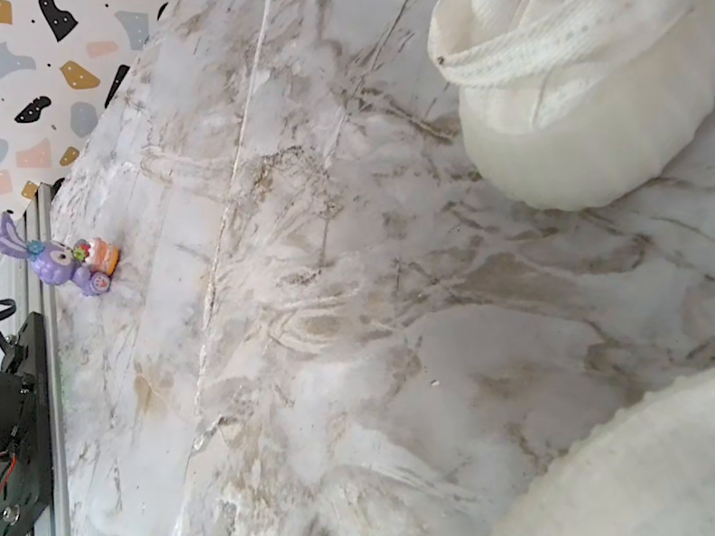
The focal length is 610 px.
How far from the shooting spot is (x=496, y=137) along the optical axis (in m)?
0.20

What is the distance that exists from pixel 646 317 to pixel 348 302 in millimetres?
126

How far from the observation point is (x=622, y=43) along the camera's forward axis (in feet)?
0.55

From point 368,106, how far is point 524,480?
0.629 feet

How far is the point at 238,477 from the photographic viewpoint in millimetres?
286

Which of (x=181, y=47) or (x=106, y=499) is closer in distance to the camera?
(x=106, y=499)

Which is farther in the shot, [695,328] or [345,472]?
[345,472]

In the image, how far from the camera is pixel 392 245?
0.886ft

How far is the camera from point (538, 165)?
19.6 centimetres

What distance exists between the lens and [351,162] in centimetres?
31.0

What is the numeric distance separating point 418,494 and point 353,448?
36mm

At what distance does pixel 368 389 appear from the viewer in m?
0.25

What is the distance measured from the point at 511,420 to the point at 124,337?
306 millimetres

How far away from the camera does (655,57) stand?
172mm

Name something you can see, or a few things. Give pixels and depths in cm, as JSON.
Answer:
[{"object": "small purple toy", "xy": [68, 258], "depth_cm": 45.0}]

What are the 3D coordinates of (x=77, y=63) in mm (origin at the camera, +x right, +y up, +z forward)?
(-310, 208, 651)

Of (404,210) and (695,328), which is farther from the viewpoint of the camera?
(404,210)

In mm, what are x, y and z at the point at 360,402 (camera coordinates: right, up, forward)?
(0, -53, 252)
